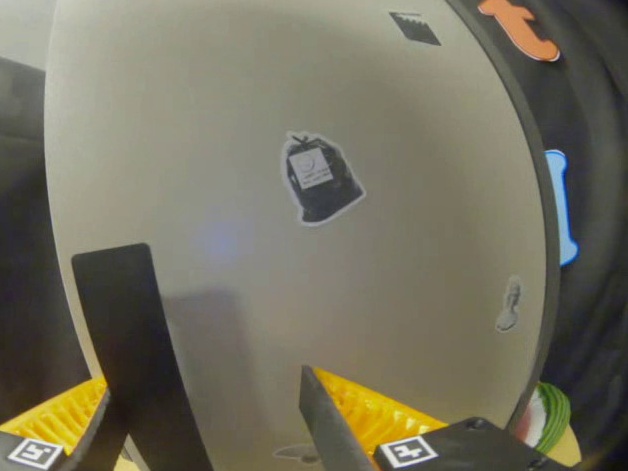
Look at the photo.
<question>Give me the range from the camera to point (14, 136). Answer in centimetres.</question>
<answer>50.1</answer>
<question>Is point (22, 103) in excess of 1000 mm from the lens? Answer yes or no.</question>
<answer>No.</answer>
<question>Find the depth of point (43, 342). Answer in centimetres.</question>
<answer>53.9</answer>
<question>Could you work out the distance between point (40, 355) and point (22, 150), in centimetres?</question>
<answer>58.9</answer>
